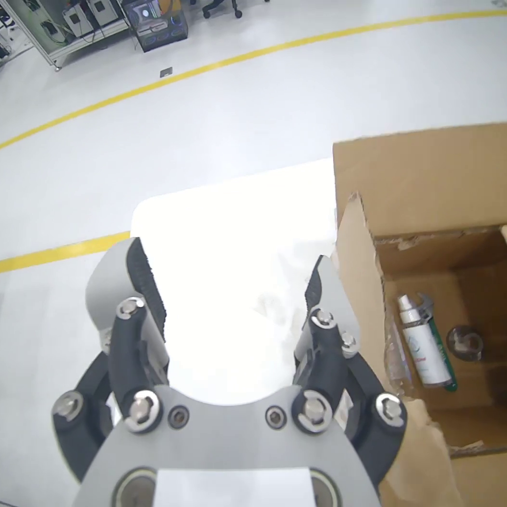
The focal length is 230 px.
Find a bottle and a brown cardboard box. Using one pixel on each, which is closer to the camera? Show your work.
Bottle: pixel (431, 368), depth ≈ 31.8 cm
Brown cardboard box: pixel (452, 205), depth ≈ 25.2 cm
Depths: 25.2 < 31.8
Answer: brown cardboard box
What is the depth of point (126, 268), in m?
0.091
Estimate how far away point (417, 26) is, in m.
1.482
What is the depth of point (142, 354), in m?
0.073
